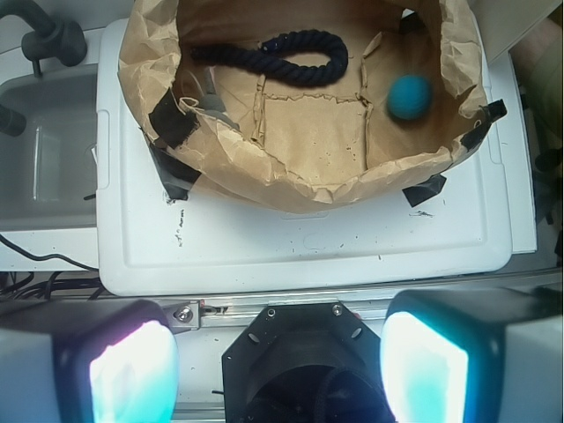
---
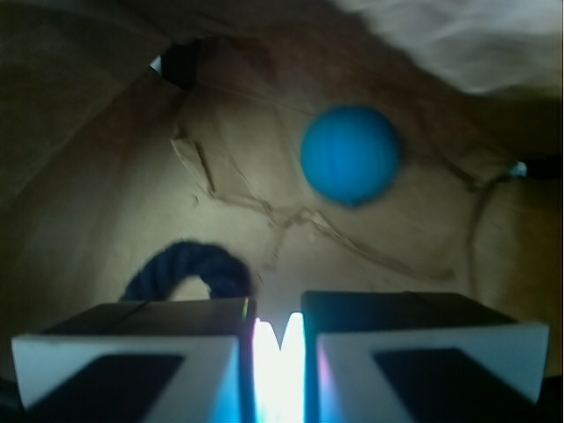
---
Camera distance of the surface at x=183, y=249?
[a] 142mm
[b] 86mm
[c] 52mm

a

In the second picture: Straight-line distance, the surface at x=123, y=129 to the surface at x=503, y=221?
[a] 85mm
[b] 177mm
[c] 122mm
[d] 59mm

b

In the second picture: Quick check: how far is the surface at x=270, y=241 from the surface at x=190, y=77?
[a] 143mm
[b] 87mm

b

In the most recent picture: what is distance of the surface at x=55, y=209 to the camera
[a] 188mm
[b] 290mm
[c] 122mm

c

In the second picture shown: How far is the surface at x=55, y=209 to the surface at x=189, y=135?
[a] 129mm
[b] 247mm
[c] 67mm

c

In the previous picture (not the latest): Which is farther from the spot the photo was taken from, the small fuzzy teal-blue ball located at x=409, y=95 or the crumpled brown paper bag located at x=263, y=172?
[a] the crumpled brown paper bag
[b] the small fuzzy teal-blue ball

b

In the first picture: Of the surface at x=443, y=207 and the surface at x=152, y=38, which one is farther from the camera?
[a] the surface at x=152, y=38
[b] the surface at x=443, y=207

b

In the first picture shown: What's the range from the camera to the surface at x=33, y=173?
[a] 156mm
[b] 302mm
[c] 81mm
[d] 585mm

b

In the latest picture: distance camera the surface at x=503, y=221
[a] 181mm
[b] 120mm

b

